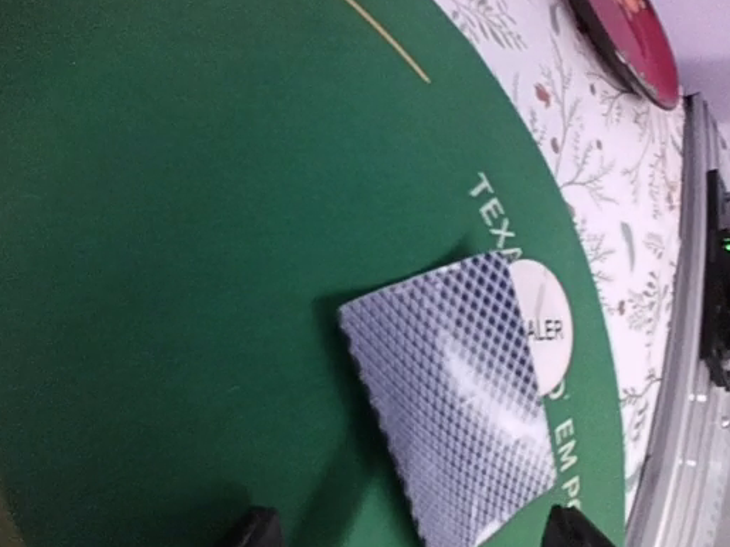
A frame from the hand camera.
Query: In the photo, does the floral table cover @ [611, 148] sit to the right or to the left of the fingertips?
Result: Right.
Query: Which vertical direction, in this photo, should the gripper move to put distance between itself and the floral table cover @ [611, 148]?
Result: Down.
